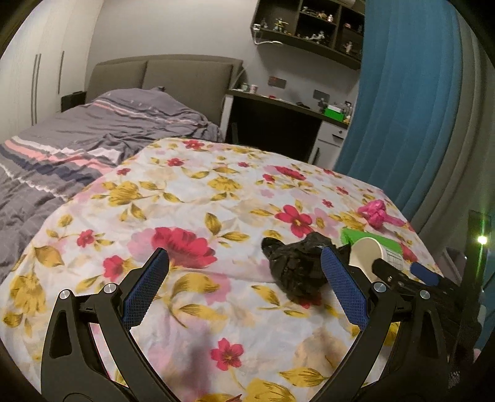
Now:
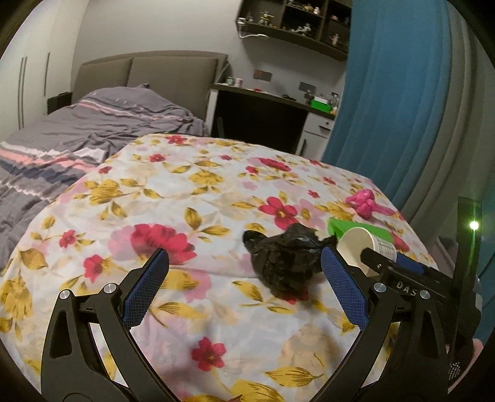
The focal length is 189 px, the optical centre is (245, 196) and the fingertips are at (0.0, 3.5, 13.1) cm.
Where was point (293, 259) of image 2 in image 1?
[312, 266]
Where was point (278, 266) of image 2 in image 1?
[298, 272]
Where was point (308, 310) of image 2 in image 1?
[321, 315]
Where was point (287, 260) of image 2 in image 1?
[306, 266]
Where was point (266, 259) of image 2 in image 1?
[284, 265]
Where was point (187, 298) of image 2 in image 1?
[208, 300]
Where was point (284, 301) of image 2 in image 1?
[299, 305]
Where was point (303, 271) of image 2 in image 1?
[319, 277]
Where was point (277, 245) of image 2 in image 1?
[297, 252]
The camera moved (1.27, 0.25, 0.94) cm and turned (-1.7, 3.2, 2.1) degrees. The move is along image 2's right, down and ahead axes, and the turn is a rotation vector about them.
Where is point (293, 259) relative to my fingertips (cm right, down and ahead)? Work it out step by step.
Same point in image 1: (312, 266)
Lens distortion: small
Corrected for the turn = (312, 266) rotated by (1.7, -3.2, -2.1) degrees = (302, 256)
Disparity in x = 302 - 293 = 9 px, too small to triangulate
Estimated depth ≈ 15.2 cm
Right of the camera ≈ 4.1 cm
Down from the camera ≈ 5.4 cm
From the fingertips = (right, down, depth) - fingertips = (4.1, 5.4, 15.2) - (0.0, 3.5, 13.1) = (4.1, 1.9, 2.1) cm
Between the fingers? no
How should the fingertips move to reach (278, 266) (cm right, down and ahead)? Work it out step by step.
Same point in image 1: (298, 272)
Lens distortion: too large to triangulate
Estimated depth ≈ 16.3 cm
Right of the camera ≈ 3.1 cm
Down from the camera ≈ 6.4 cm
From the fingertips = (right, down, depth) - fingertips = (3.1, 6.4, 16.3) - (0.0, 3.5, 13.1) = (3.1, 2.9, 3.2) cm
Between the fingers? no
